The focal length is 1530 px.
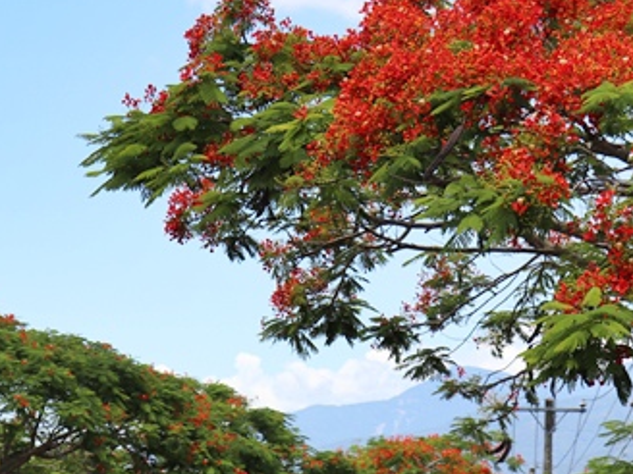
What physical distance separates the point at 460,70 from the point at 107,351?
15.6 m

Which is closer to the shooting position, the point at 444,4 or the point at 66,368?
the point at 444,4

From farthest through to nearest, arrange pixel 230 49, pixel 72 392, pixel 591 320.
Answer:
1. pixel 72 392
2. pixel 230 49
3. pixel 591 320

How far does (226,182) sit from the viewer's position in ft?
52.7

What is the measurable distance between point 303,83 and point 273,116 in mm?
568

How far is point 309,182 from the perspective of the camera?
47.8ft

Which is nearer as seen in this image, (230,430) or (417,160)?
(417,160)

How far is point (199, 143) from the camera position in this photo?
16.5 m

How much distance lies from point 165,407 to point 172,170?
12323mm

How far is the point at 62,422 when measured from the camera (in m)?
26.9

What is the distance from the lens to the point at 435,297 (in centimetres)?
1833

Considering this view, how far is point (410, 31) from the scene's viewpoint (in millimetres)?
15487

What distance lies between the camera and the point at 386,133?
46.7ft

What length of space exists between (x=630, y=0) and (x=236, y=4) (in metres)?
4.28

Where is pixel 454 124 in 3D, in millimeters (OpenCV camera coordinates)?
(1269, -1034, 14203)

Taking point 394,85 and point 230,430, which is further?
point 230,430

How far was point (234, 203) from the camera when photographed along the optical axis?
15815mm

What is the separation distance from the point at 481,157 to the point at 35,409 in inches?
545

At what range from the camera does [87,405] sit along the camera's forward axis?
85.7 feet

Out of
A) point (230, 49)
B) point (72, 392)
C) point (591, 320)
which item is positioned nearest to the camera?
point (591, 320)

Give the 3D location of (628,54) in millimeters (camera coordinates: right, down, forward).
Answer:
(2802, -1635, 13935)

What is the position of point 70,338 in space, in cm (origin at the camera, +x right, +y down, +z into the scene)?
(-458, 189, 2848)

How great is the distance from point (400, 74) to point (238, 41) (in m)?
3.08
